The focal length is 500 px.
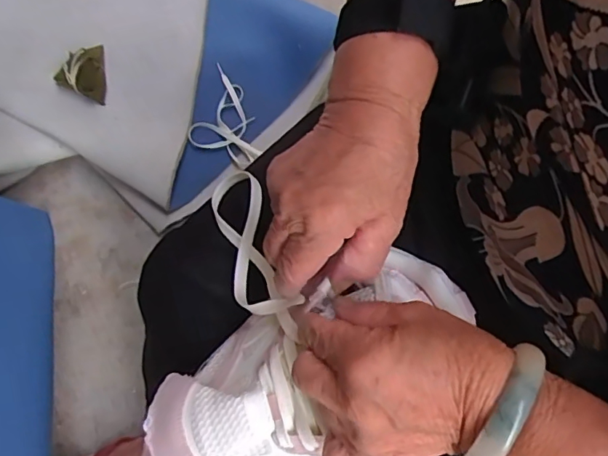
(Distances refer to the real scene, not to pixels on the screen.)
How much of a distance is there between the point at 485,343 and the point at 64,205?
29.33 inches

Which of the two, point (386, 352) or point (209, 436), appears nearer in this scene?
point (386, 352)

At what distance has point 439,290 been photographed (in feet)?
1.02

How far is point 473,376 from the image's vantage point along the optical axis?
0.22 m

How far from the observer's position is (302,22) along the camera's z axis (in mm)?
796

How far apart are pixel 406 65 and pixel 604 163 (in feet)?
0.34

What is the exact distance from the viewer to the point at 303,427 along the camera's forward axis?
0.29m

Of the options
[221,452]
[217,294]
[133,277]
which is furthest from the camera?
[133,277]

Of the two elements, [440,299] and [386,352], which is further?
[440,299]

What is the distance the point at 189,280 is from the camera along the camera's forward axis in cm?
36.2

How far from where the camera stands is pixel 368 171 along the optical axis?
253 mm

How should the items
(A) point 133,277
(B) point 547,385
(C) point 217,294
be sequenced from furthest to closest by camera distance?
(A) point 133,277 → (C) point 217,294 → (B) point 547,385

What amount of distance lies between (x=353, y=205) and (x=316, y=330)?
6.7 centimetres

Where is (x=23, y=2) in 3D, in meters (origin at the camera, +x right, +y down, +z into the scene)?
(-0.470, -0.379, 0.844)

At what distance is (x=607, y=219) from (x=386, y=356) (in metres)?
0.11

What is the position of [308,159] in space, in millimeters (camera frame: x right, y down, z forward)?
(2, -36, 265)

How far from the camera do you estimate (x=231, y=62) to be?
790 millimetres

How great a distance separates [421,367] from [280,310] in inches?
4.10

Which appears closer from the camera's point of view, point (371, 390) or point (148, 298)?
point (371, 390)

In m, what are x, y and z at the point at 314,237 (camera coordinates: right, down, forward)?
(0.005, 0.005, 0.252)

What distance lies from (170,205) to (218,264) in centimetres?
43.9

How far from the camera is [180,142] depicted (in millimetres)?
772

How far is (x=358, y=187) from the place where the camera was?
24.9 cm
